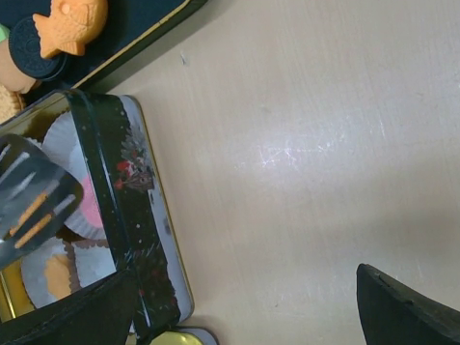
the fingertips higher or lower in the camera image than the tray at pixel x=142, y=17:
lower
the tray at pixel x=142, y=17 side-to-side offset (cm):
left 7
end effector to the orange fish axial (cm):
19
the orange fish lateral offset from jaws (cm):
left 11
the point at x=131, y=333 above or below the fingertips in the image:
below
